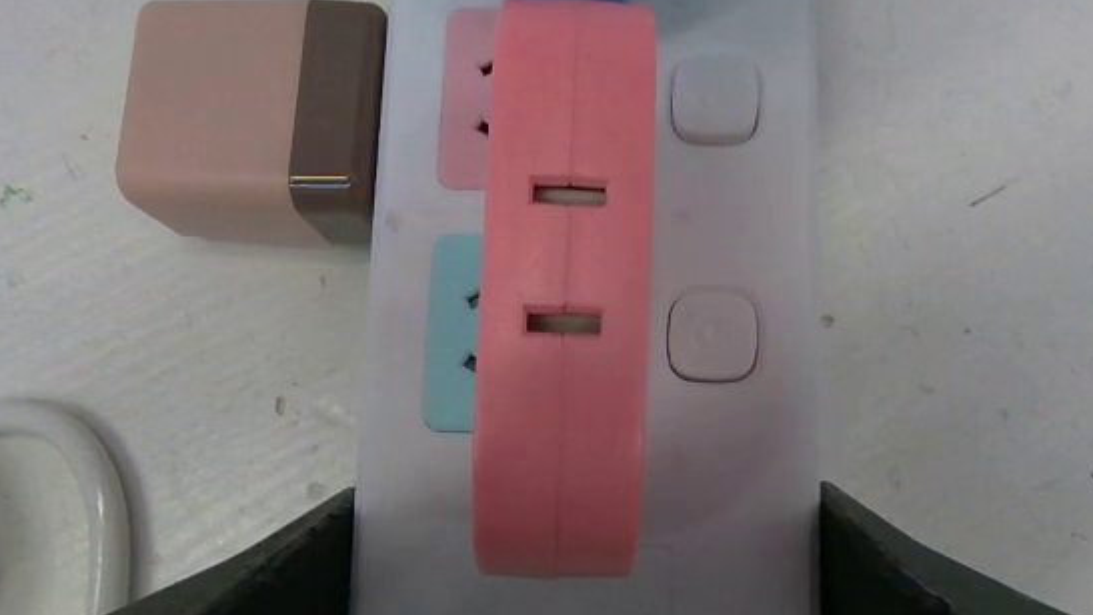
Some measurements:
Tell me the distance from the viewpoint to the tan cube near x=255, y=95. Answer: I'd estimate 13.6 centimetres.
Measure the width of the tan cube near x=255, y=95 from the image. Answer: 4.4 centimetres, roughly.
